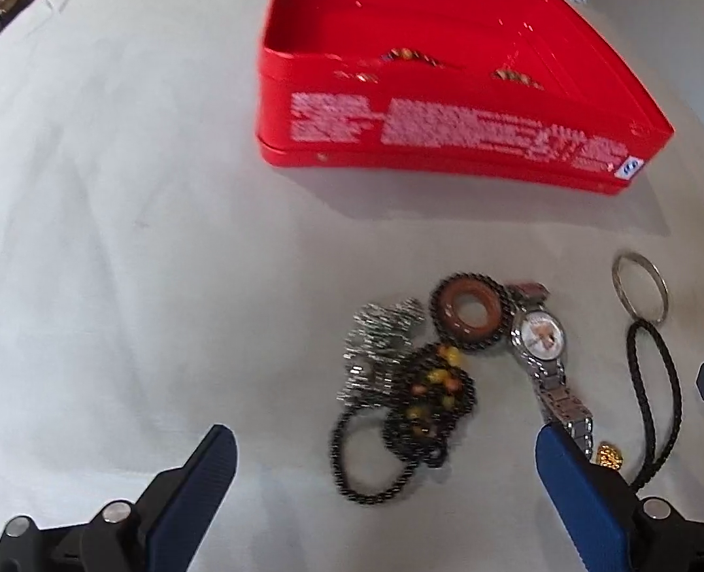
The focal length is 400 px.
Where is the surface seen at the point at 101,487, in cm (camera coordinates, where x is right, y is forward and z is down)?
(-9.9, 11.8, 7.4)

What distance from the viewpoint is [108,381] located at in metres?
0.138

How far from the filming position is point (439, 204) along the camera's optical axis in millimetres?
202

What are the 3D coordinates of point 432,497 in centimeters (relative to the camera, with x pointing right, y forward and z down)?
(2.9, 13.5, 8.0)

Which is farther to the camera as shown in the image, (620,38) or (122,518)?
(620,38)

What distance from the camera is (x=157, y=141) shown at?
0.198 metres

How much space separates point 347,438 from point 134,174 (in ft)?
0.554

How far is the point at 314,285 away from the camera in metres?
0.170

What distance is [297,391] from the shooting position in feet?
0.485

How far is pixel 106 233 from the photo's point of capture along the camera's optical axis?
0.168 meters

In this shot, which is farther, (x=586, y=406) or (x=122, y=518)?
(x=586, y=406)

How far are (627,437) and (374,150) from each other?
0.194 meters

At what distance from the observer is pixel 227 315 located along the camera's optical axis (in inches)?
6.22

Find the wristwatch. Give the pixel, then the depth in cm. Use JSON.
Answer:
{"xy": [540, 341], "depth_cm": 16.7}

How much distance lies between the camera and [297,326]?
160 mm

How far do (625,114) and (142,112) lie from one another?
328mm

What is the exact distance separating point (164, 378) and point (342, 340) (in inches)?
2.91

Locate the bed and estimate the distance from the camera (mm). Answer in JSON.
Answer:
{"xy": [59, 261], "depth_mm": 157}
